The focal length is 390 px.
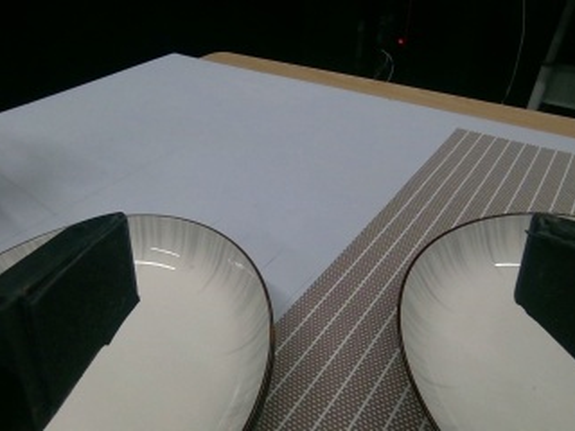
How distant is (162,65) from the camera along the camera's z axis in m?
0.597

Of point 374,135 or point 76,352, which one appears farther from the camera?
point 374,135

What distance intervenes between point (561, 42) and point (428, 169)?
1366 mm

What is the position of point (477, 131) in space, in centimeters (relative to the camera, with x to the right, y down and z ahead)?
(18.5, -8.1, 37.7)

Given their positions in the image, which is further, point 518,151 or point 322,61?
point 322,61

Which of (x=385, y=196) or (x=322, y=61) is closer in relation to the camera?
(x=385, y=196)

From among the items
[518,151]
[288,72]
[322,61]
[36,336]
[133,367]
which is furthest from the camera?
[322,61]

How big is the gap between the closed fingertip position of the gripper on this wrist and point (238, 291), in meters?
0.101

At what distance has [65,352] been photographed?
0.067m

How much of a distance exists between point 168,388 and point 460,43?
1690mm

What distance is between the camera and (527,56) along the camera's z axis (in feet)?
4.519

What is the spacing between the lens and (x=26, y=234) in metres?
0.294

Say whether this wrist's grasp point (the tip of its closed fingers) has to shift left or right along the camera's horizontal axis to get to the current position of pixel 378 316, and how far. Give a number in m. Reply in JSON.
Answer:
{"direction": "right", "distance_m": 0.040}

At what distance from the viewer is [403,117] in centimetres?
41.2

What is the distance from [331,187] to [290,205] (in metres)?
0.041

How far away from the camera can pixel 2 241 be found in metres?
0.288

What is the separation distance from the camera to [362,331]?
0.209 meters

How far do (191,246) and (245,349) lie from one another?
70 mm

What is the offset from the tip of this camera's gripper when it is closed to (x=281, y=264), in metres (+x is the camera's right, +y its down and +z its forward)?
(-0.014, 0.026, 0.142)

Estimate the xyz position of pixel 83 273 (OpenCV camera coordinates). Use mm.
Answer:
(-37, 11, 71)

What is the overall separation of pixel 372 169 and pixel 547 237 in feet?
0.894

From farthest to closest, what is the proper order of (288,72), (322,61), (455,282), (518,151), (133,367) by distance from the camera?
(322,61) → (288,72) → (518,151) → (455,282) → (133,367)

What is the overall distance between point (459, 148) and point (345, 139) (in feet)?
0.343

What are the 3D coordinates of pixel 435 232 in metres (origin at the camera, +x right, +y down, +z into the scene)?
(0.102, 0.012, 0.267)

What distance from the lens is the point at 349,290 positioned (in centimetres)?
23.3

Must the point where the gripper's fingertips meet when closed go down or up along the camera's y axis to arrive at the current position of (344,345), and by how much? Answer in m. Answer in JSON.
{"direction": "down", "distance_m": 0.062}

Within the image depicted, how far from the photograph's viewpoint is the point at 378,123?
1.334 feet
